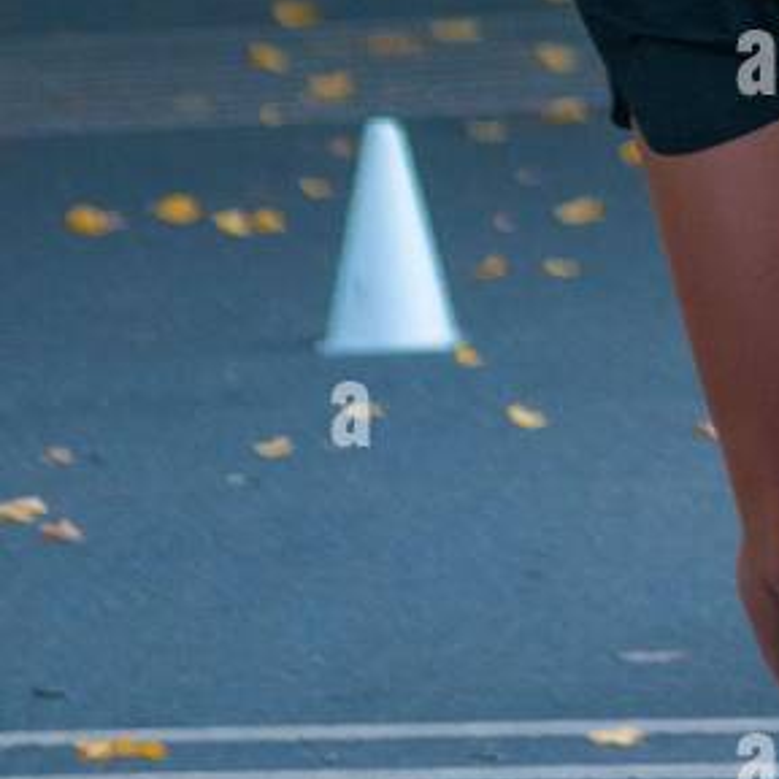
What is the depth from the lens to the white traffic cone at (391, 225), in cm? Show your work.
Opposite edges: (382, 117), (391, 358)
Actual size across the view ≈ 31.3 cm
Size in pixels = √((391 - 382)² + (358 - 117)²) = 241 px
Focal length ≈ 6510 px
Depth = focal length · actual size / size in pixels = 6510 · 31.3 / 241 = 845.5 cm
